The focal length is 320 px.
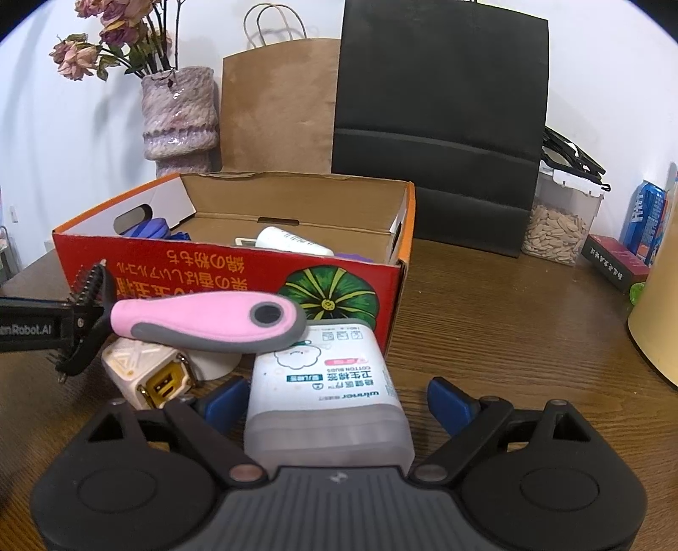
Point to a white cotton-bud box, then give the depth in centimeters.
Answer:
(329, 390), 12.3 centimeters

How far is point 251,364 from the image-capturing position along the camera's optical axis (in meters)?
0.189

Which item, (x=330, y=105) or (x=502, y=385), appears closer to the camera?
(x=502, y=385)

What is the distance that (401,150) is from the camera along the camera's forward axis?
33.2cm

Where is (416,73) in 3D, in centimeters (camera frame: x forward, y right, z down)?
(28.1, 8.8, -26.6)

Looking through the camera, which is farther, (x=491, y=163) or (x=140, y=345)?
(x=491, y=163)

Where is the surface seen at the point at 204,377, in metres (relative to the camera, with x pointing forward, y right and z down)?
(0.172, -0.080, 0.042)

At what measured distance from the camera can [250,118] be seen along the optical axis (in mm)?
396

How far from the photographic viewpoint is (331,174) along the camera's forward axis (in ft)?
1.146

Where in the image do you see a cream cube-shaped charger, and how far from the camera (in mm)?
(146, 373), 135 mm

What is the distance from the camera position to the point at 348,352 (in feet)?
0.470

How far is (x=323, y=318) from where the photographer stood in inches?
7.18

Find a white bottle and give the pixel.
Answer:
(293, 242)

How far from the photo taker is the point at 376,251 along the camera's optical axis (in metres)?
0.336

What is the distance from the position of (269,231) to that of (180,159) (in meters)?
0.313

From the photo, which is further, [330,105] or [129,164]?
[129,164]

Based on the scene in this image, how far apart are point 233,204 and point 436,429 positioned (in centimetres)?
37.5

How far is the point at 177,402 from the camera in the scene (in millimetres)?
84

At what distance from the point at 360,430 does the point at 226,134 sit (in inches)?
19.50

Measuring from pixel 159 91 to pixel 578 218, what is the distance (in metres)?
0.617
